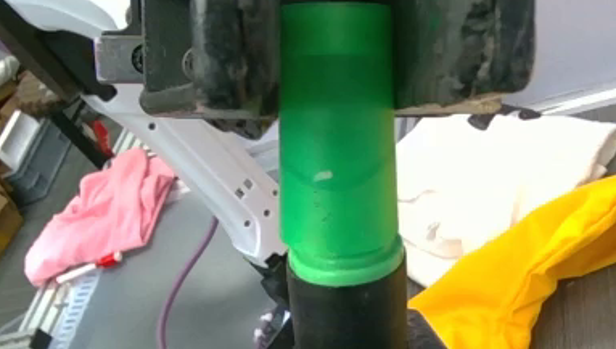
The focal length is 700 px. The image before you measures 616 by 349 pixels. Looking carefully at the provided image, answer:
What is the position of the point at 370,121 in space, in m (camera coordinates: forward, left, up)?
(0.084, -0.008, 0.006)

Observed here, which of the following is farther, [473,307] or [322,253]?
[473,307]

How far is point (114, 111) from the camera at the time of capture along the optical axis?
0.51 meters

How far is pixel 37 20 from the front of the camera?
17.21 inches

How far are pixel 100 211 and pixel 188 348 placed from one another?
0.35 m

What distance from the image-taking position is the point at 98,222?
1.04m

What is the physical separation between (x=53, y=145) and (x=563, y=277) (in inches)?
124.37

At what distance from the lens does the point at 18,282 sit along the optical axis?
281.1 cm

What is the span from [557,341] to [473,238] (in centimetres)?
12.9

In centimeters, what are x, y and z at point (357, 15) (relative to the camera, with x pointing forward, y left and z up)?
(8.0, -0.6, 1.8)

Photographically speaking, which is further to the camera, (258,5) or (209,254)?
(209,254)

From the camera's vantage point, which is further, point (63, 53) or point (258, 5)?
point (63, 53)

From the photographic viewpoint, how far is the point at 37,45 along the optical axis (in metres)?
0.46

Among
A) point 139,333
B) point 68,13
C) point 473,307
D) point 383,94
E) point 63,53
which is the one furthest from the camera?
point 139,333

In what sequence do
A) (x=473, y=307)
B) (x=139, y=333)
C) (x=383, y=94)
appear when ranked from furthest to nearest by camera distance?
(x=139, y=333) > (x=473, y=307) > (x=383, y=94)

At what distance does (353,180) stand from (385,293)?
17mm

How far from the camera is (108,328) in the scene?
897mm

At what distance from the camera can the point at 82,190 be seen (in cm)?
111.8

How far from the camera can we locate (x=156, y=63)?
0.415 feet

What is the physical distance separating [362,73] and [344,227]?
19 millimetres

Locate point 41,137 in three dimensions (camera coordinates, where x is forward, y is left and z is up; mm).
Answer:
(3407, 1245, 166)

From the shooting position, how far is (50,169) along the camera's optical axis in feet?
10.96

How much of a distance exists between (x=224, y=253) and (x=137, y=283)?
0.14 metres
